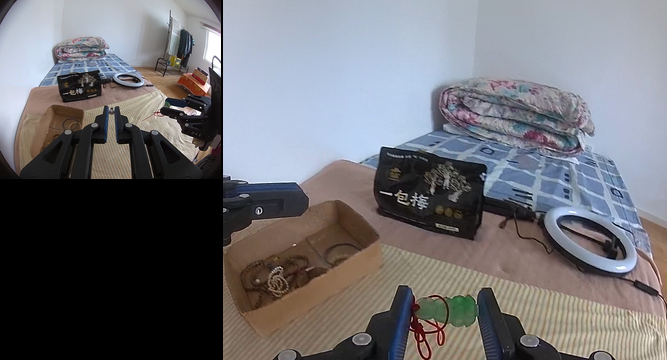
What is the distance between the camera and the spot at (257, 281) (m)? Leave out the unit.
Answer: 0.313
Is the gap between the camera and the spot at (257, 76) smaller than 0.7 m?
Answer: Yes
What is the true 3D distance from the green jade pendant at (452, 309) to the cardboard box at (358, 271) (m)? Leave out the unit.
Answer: 0.295
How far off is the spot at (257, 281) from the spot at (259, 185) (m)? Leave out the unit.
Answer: 0.308
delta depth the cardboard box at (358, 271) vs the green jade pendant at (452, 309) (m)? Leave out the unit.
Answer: 0.248
